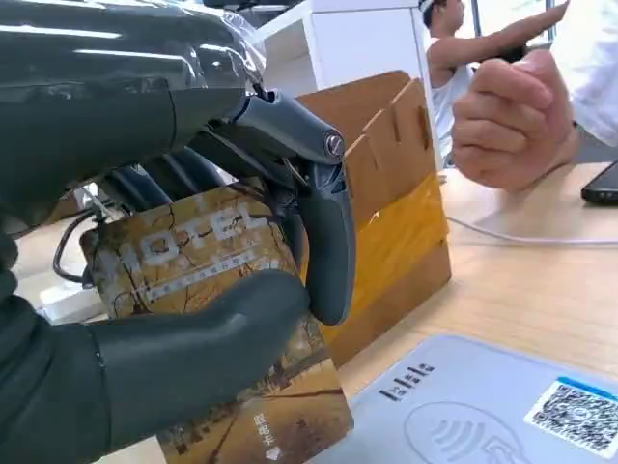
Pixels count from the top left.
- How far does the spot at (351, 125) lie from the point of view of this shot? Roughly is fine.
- 28 cm.
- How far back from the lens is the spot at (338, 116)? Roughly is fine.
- 28 cm.
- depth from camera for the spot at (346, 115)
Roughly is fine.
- 28 cm.
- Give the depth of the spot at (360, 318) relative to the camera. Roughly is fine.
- 21 cm.
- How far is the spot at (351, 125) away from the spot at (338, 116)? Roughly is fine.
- 1 cm.
